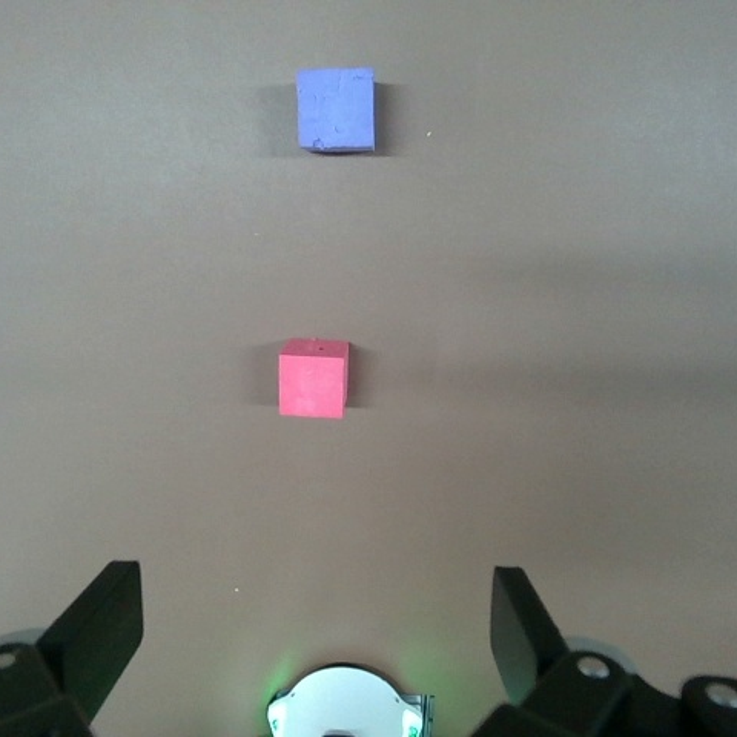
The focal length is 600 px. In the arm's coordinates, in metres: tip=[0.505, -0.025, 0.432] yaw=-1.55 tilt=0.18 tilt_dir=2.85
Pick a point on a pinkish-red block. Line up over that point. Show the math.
Pinkish-red block: pixel (313, 364)
Where the gripper would land: (368, 323)
Error right in the image ≈ -0.049 m
Error up in the image ≈ -0.027 m
Image right, in the arm's axes = (cos(yaw), sin(yaw)) = (cos(-1.55), sin(-1.55)) = (0.021, -1.000)
Image up, in the arm's axes = (-sin(yaw), cos(yaw)) = (1.000, 0.021)
Move = error right × image right + error up × image up = -0.049 × (0.021, -1.000) + (-0.027) × (1.000, 0.021) = (-0.028, 0.048) m
New position = tip + move = (0.505, -0.025) + (-0.028, 0.048) = (0.477, 0.023) m
Length of the move = √((-0.028)² + 0.048²) = 0.056 m
Lined up to begin with (within 0.02 m)? 0.056 ≥ 0.02, so no
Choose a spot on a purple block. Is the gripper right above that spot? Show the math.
Purple block: pixel (335, 95)
Where the gripper would land: (368, 323)
Error right in the image ≈ -0.022 m
Error up in the image ≈ 0.196 m
Image right, in the arm's axes = (cos(yaw), sin(yaw)) = (cos(-1.55), sin(-1.55)) = (0.021, -1.000)
Image up, in the arm's axes = (-sin(yaw), cos(yaw)) = (1.000, 0.021)
Move = error right × image right + error up × image up = -0.022 × (0.021, -1.000) + 0.196 × (1.000, 0.021) = (0.196, 0.026) m
New position = tip + move = (0.505, -0.025) + (0.196, 0.026) = (0.701, 0.001) m
Length of the move = √(0.196² + 0.026²) = 0.198 m
Lined up (within 0.02 m)? 0.198 ≥ 0.02, so no
